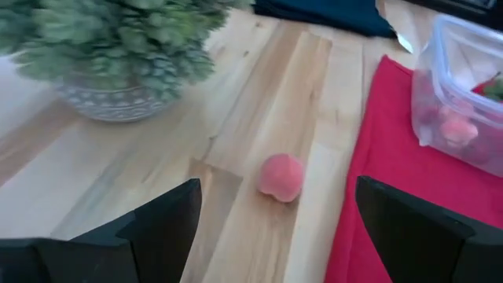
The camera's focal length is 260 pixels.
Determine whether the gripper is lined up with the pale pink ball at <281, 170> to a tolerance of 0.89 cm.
Nope.
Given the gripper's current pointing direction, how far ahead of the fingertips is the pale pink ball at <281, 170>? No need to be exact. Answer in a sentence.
The forward offset of the pale pink ball at <281, 170> from the gripper's fingertips along the tool axis is 6 cm.
